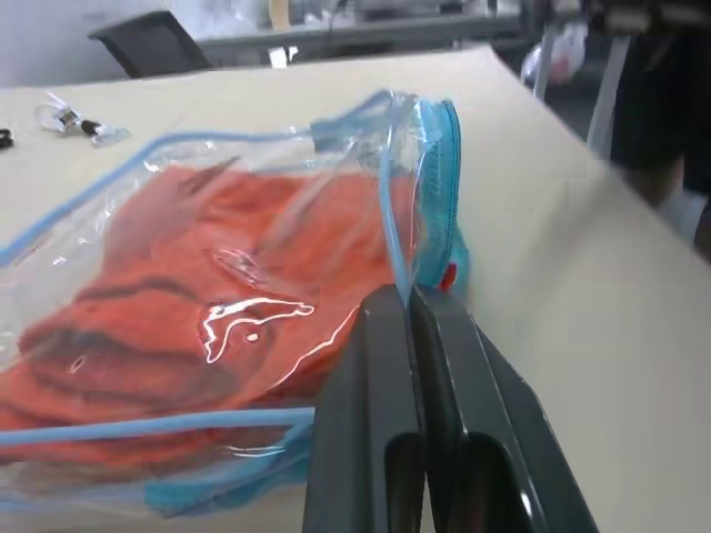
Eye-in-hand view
Relative to the camera, the spot at x=320, y=353 sits at a depth of 0.099 metres.
The depth of the spot at x=270, y=255 is 0.139 metres.
Out of the spot at x=490, y=310 and the spot at x=248, y=334, the one further from the camera is the spot at x=490, y=310.
